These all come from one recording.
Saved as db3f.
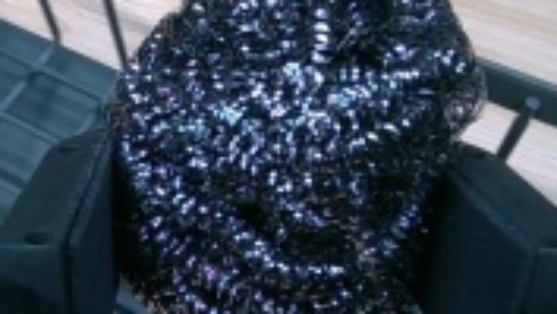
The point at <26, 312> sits 7 cm from the camera.
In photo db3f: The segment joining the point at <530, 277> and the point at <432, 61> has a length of 3 cm.
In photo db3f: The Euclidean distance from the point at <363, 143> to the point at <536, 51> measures 22 cm.
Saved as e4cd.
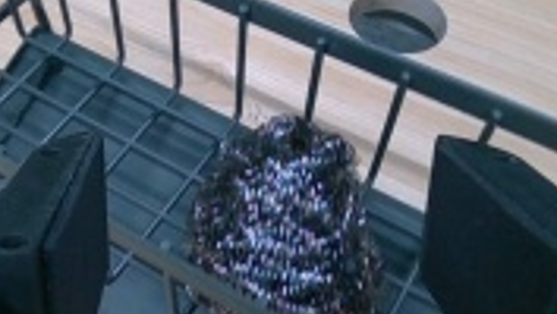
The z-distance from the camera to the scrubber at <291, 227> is 17 cm.
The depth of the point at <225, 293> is 16 cm.
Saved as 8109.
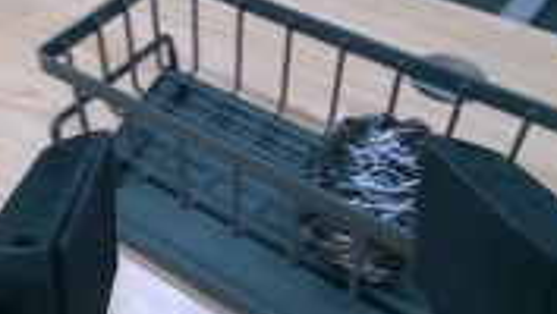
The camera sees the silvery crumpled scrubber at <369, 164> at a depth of 25 cm.
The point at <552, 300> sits 7 cm from the camera.
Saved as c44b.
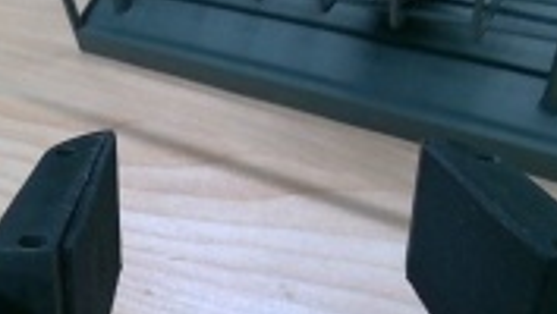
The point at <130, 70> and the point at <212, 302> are 13 cm apart.
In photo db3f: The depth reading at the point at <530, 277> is 7 cm.
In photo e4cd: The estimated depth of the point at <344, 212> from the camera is 17 cm.
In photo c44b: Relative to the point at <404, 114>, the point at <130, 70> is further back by 5 cm.
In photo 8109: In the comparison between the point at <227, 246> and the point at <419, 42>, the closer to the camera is the point at <227, 246>.
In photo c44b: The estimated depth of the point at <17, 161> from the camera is 28 cm.
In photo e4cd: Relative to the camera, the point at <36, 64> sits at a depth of 26 cm.
